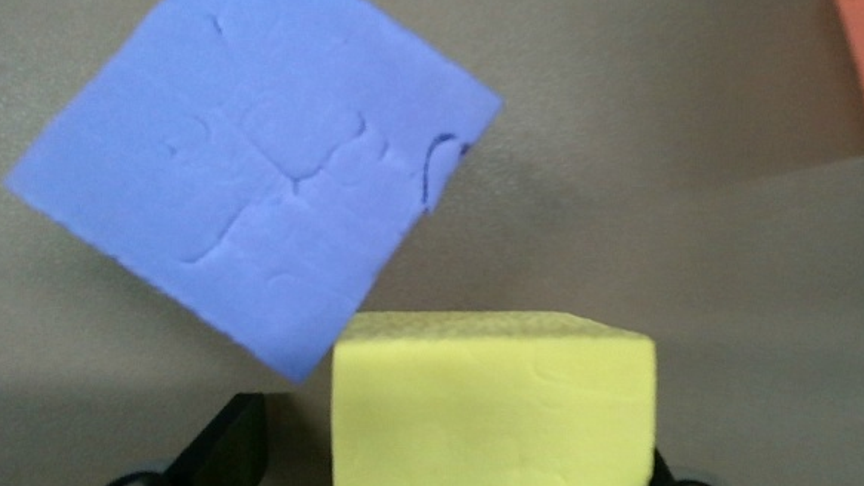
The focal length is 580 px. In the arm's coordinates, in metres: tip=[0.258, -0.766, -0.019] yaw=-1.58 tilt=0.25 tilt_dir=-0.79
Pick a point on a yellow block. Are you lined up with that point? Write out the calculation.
Yellow block: at (492, 433)
Going straight down, the gripper lands at: (433, 428)
Gap right in the image ≈ 0.004 m
Gap up in the image ≈ 0.017 m
Image right, in the arm's axes = (cos(yaw), sin(yaw)) = (cos(-1.58), sin(-1.58)) = (-0.009, -1.000)
Image up, in the arm's axes = (-sin(yaw), cos(yaw)) = (1.000, -0.009)
Move = gap right × image right + gap up × image up = 0.004 × (-0.009, -1.000) + 0.017 × (1.000, -0.009) = (0.017, -0.004) m
Goal = tip + move = (0.258, -0.766) + (0.017, -0.004) = (0.275, -0.770) m
Distance to move = √(0.017² + (-0.004)²) = 0.017 m
Lined up (within 0.02 m)? 0.017 < 0.02, so yes
